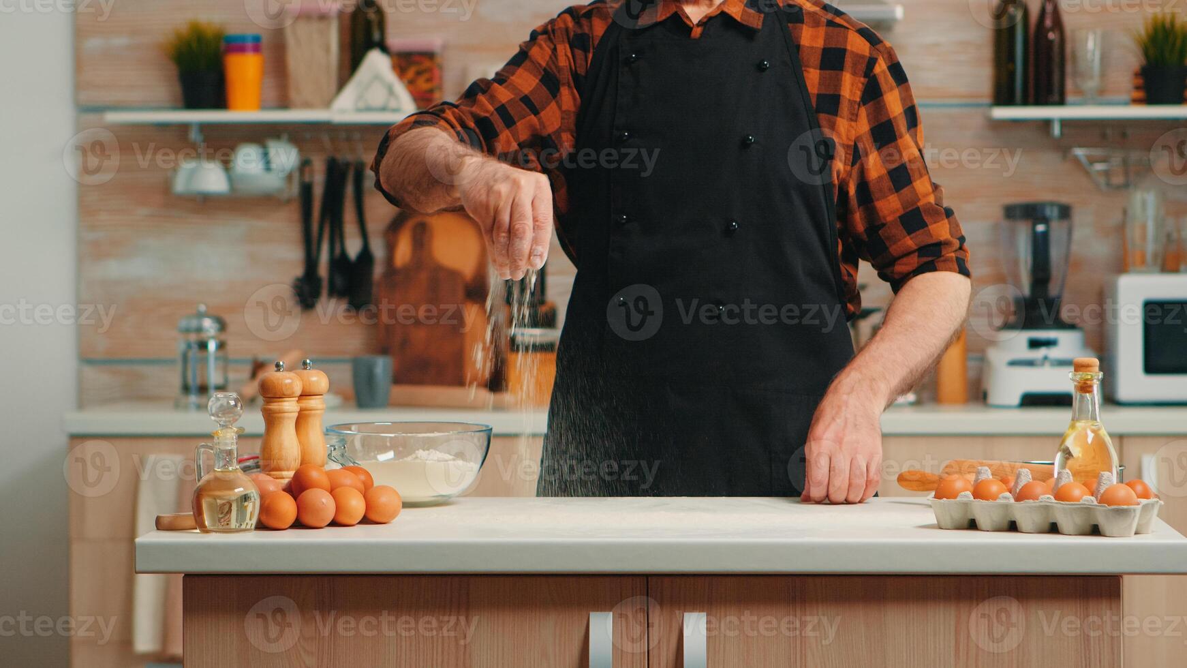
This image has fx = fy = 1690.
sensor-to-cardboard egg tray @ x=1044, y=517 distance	1.93 m
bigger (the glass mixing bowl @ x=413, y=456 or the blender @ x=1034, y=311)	The blender
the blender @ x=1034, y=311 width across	0.16 m
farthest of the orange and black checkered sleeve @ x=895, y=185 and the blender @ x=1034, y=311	The blender
